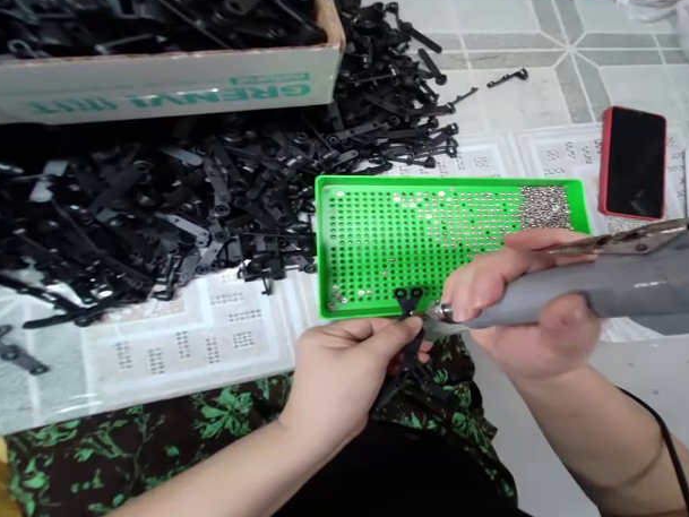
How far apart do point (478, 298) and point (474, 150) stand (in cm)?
23.4

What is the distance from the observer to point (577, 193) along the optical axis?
289mm

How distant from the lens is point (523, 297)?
0.159m

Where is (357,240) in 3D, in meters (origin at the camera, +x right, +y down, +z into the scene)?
(0.013, -0.021, 0.307)

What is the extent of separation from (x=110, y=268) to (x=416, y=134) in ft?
0.905

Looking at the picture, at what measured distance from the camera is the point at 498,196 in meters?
0.309

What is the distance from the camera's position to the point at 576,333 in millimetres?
127

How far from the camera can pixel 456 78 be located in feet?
1.042

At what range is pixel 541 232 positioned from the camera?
0.150 m

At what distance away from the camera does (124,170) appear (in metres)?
0.239

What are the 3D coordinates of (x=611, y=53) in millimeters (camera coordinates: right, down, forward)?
(311, -318, 322)

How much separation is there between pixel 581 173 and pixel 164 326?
0.426 m

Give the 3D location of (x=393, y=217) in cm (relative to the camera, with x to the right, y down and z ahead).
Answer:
(4.5, -4.8, 30.8)

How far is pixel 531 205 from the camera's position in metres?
0.308

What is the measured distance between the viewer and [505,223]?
0.308 m

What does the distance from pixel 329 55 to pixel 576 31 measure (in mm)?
396
